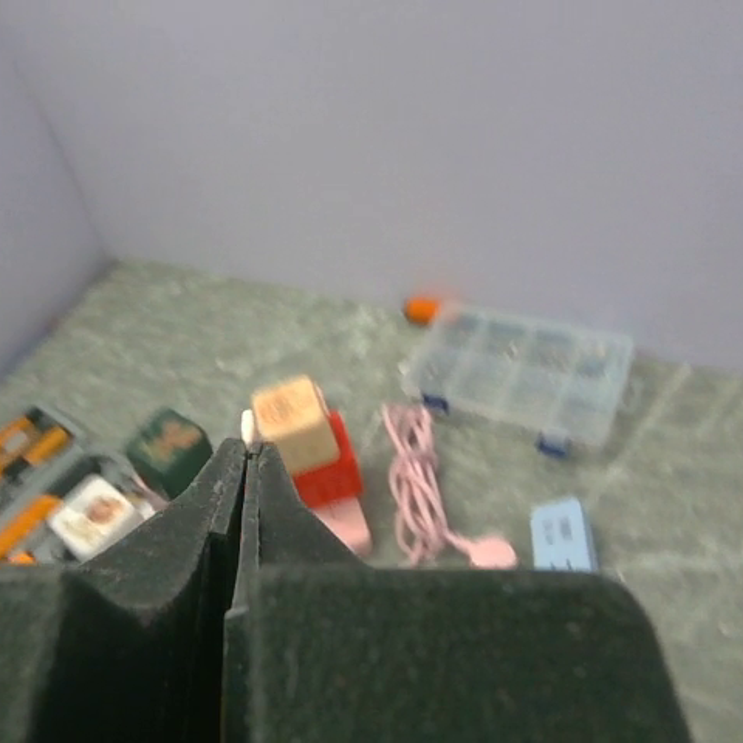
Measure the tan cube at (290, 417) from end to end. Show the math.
True size: about 7.9 cm
Endpoints: (279, 384), (309, 470)
Apparent size = sqrt((309 - 279)^2 + (470 - 384)^2) = 91 px
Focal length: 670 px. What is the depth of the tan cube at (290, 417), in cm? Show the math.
Depth = focal length * true size / apparent size = 670 * 7.9 / 91 = 58.2 cm
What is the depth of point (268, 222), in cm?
84.0
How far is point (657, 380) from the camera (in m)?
0.681
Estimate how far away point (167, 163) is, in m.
0.854
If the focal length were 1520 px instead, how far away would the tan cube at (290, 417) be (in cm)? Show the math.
Depth = focal length * true size / apparent size = 1520 * 7.9 / 91 = 132.0 cm
